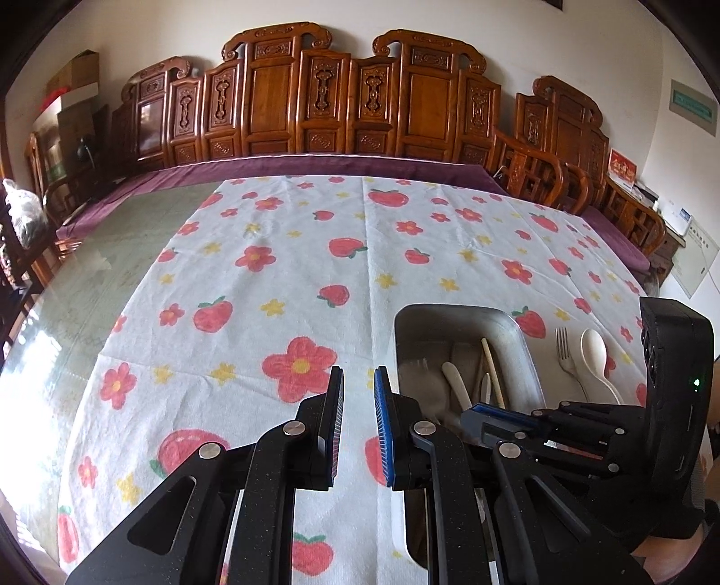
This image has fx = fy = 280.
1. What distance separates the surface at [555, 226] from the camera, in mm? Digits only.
526
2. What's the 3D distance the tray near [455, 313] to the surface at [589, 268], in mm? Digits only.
429
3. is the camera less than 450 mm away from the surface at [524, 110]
No
